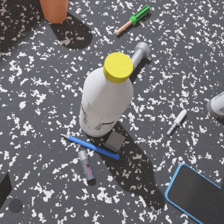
The side offset from the fingertips to the pen works out to 35mm left.
The gap between the jaw tips and the coin is about 296mm.
For the jaws to reach the phone, they need to travel 151mm right, 221mm down and 210mm forward.
To line up with the battery, the gripper must shift left.
The remaining forward travel before the fingers are even with the pen is 238mm.
Projected onto the approach axis, the distance from the fingertips to the bottle seen at (106, 95) comes to 151mm.
For the fingers to line up with the bottle seen at (106, 95), the hand should shift 10mm left.
